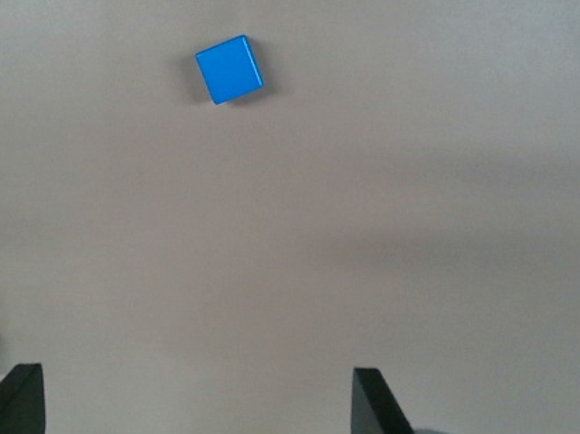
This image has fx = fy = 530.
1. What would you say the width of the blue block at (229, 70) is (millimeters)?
Approx. 47 millimeters.
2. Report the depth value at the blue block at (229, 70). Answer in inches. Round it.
Approx. 19 inches.
